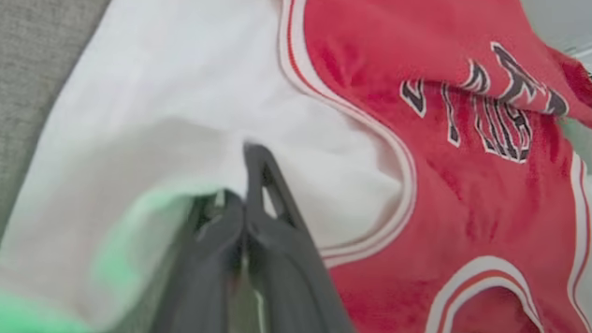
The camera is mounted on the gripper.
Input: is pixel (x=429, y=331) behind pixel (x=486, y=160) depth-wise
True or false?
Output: False.
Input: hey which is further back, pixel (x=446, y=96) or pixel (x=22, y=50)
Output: Pixel (x=446, y=96).
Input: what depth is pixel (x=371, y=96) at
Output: 0.202 m.
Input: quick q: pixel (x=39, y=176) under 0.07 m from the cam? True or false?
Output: False.
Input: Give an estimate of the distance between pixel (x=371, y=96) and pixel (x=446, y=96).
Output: 0.071 m.
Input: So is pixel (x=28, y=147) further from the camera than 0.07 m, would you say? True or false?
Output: True.
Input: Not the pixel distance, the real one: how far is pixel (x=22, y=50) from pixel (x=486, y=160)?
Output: 0.244 m.
